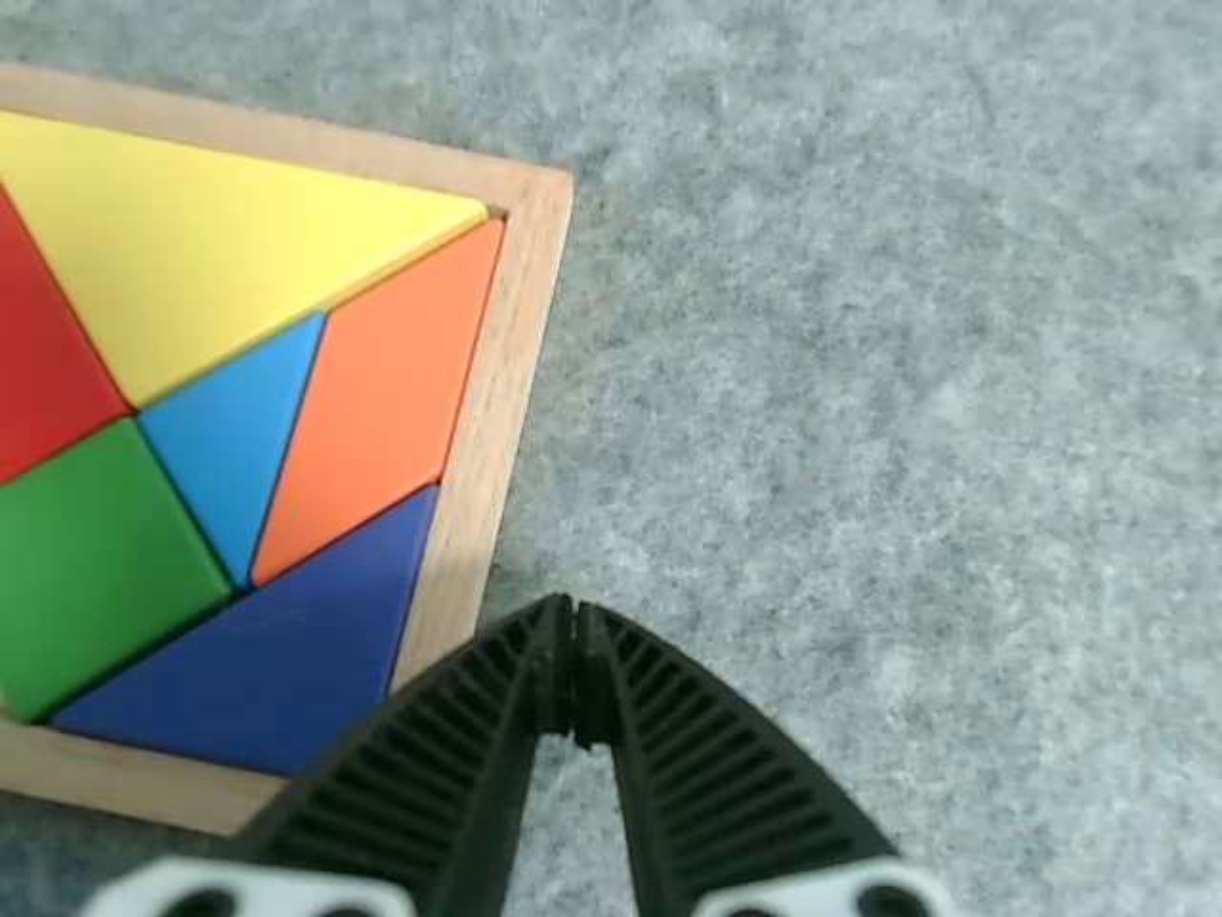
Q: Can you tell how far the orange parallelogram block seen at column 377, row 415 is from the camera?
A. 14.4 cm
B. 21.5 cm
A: A
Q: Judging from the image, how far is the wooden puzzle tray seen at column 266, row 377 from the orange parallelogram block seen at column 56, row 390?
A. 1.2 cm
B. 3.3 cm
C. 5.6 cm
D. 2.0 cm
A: B
